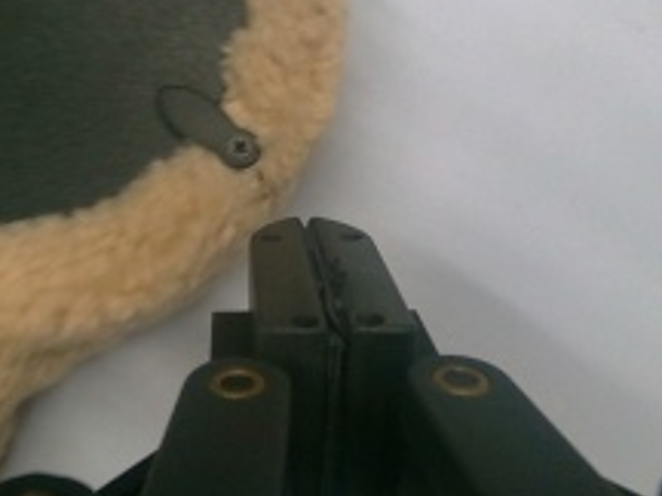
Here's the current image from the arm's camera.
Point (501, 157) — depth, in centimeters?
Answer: 15.3 cm
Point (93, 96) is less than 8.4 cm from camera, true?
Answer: no
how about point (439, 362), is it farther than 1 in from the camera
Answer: yes
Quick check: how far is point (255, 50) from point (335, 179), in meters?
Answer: 0.034 m
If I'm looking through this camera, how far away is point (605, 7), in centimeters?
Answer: 16.4 cm
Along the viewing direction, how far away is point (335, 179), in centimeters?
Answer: 14.7 cm
